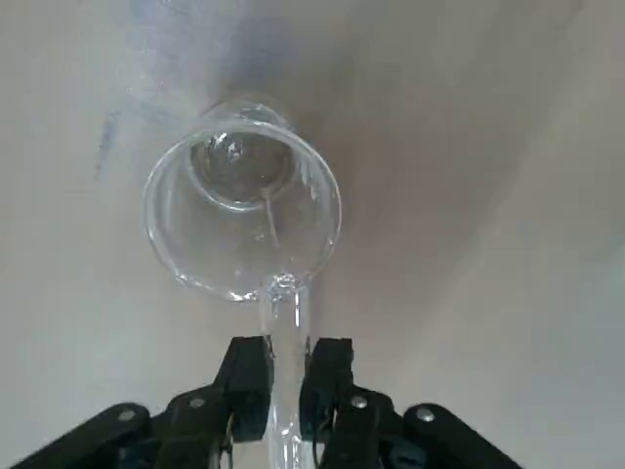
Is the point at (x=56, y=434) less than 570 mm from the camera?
Yes.
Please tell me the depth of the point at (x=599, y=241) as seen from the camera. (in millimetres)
307 mm.
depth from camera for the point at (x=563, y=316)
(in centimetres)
33.7 cm.
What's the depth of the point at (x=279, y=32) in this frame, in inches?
8.1 in.
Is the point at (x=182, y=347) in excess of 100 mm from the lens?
Yes.
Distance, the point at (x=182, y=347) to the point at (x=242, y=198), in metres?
0.130 m.
